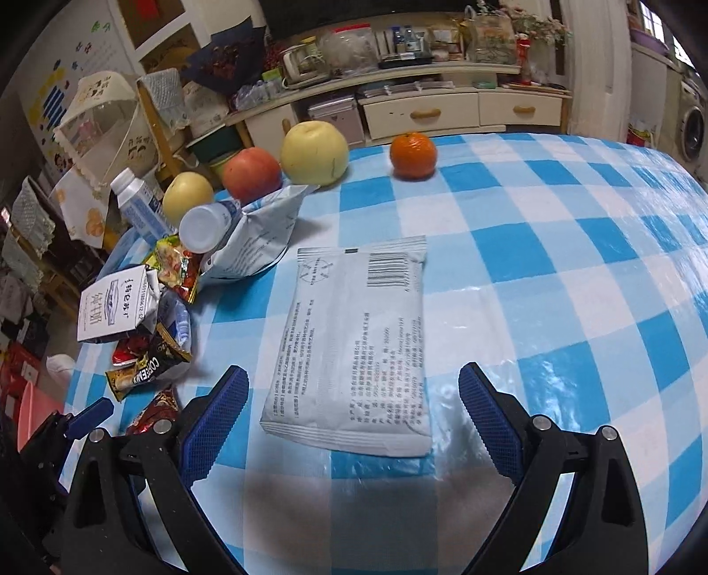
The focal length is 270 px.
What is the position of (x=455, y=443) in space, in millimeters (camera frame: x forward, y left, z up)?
(120, -52, -78)

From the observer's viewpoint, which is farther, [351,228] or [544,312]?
[351,228]

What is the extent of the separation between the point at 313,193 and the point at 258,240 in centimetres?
10.5

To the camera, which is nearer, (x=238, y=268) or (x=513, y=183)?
(x=238, y=268)

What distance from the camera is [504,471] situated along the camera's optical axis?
2.40 inches

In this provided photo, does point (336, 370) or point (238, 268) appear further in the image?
point (238, 268)

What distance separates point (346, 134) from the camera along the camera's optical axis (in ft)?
3.58

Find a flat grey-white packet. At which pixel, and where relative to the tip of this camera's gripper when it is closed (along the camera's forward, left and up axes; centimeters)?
(358, 340), offset (1.7, 0.0, 1.1)

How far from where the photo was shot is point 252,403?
0.16 metres

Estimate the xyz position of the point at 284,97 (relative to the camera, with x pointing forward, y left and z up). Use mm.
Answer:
(951, 316, 865)

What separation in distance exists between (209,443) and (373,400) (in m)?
0.08

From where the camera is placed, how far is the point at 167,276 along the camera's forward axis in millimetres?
212

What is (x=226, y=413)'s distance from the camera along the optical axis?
8.6cm

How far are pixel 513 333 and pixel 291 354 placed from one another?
135 mm

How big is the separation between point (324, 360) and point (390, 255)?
0.264ft

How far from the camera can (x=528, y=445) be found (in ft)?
0.19

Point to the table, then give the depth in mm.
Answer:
[575, 265], 160 mm

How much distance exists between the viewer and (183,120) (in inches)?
38.89

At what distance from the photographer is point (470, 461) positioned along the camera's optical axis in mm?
112
